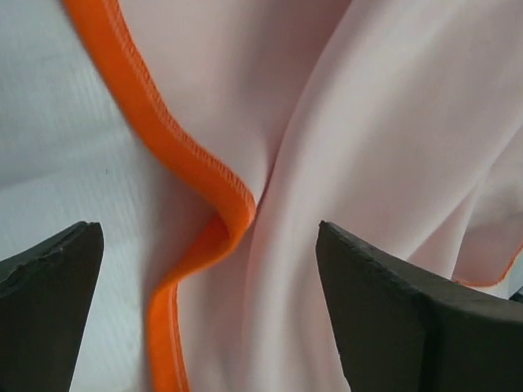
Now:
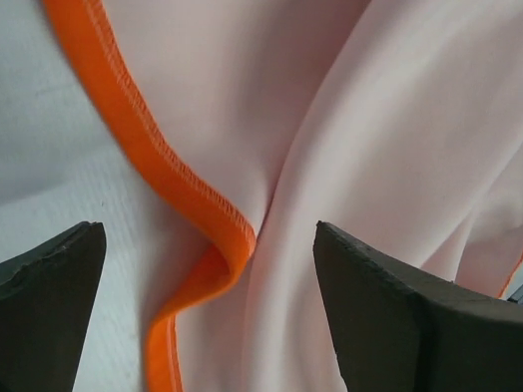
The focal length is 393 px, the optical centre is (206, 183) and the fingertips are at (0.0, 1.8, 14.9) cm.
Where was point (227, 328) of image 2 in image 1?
[228, 299]
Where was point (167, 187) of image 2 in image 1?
[169, 154]
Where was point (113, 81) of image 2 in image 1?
[118, 48]
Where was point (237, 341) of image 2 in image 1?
[238, 313]
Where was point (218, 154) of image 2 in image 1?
[220, 125]
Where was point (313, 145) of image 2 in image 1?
[312, 113]
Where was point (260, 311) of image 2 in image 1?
[260, 279]
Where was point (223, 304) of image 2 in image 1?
[224, 270]
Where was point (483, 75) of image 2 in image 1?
[483, 53]
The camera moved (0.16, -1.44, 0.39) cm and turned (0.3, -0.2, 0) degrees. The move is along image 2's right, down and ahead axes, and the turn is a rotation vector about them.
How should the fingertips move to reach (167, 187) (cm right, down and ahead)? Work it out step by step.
In image 1: (169, 154)
Lens distortion: small
With the camera's turn undone = (169, 154) rotated by (-0.3, 0.2, 0) degrees = (170, 156)
Shift in y = 156 - 187 = -31 px
Pixels from centre = 156 - 183 = -27 px
Depth = (focal length * move down - pixels from centre * move ahead) / shift = (393 * (-1.44) - (-27) * 0.39) / (-31) = (-565.92 - (-10.53)) / (-31) = -555.39 / (-31) = 17.9 cm
Right of the camera = (x - centre x) * depth / focal length = (167 - 206) * 17.9 / 393 = -1.8 cm
Down from the camera = (y - centre y) * depth / focal length = (187 - 183) * 17.9 / 393 = 0.2 cm
From the fingertips = (right, down, depth) - fingertips = (-1.8, 0.2, 17.9) - (0.0, 1.8, 14.9) = (-1.8, -1.6, 3.0) cm
Is that point where the fingertips would close? no
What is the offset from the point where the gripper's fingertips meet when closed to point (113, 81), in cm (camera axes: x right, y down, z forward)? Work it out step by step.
In image 1: (118, 48)
Lens distortion: small
With the camera's turn undone = (118, 48) rotated by (-0.3, 0.2, 0) degrees = (120, 50)
Shift in y = 50 - 81 = -31 px
Pixels from centre = 50 - 183 = -133 px
Depth = (focal length * move down - pixels from centre * move ahead) / shift = (393 * (-1.44) - (-133) * 0.39) / (-31) = (-565.92 - (-51.87)) / (-31) = -514.05 / (-31) = 16.6 cm
Right of the camera = (x - centre x) * depth / focal length = (113 - 206) * 16.6 / 393 = -3.9 cm
Down from the camera = (y - centre y) * depth / focal length = (81 - 183) * 16.6 / 393 = -4.3 cm
From the fingertips = (right, down, depth) - fingertips = (-3.9, -4.3, 16.6) - (0.0, 1.8, 14.9) = (-3.9, -6.1, 1.7) cm
Is that point where the fingertips would close? no
